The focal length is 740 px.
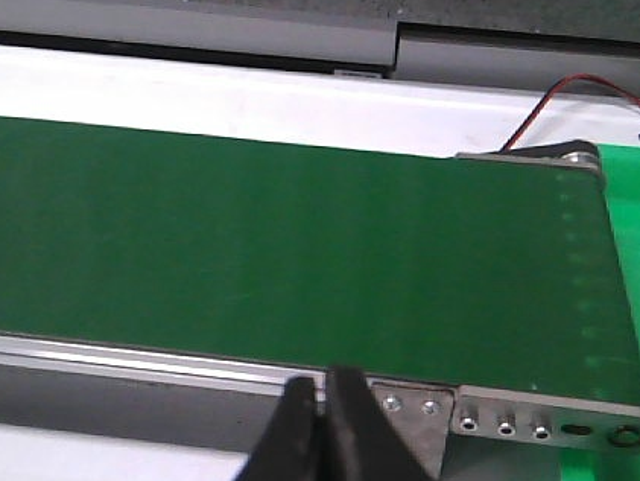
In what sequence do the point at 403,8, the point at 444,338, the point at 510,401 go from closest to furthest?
the point at 510,401, the point at 444,338, the point at 403,8

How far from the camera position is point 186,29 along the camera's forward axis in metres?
0.544

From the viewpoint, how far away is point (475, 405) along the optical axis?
0.293 metres

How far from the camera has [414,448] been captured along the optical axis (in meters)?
0.322

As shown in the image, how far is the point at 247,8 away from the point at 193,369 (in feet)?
0.968

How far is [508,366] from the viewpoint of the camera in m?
0.300

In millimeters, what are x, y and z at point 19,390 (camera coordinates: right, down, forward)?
(-140, 70, 353)

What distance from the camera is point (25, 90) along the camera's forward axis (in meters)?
0.535

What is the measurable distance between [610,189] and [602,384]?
191mm

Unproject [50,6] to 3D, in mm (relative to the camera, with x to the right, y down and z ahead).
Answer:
(-197, -171, 549)

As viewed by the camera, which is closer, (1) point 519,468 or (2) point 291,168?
(1) point 519,468

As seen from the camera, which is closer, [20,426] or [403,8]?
[20,426]

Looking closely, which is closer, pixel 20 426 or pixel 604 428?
pixel 604 428

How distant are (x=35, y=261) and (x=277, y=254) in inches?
4.26

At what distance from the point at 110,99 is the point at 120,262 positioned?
226 mm

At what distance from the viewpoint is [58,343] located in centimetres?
31.0

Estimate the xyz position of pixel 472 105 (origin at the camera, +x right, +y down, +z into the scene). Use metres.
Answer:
(0.106, -0.094, 0.518)

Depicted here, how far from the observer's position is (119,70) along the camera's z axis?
0.549 metres

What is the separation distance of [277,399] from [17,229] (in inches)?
5.84

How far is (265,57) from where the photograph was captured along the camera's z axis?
552 mm

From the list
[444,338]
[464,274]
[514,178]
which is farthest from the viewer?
[514,178]

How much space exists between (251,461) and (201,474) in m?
0.269

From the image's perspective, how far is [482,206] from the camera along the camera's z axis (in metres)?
0.364
